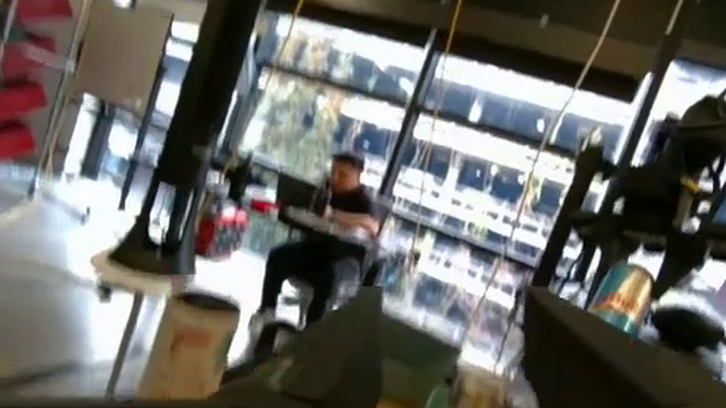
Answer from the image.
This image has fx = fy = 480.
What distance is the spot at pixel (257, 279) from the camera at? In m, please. 3.77 m
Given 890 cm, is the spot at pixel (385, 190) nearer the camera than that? Yes
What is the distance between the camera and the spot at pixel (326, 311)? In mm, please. 2860 mm
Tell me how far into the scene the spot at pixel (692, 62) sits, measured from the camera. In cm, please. 288 cm
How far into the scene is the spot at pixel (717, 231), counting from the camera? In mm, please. 459 mm
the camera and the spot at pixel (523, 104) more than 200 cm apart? Yes
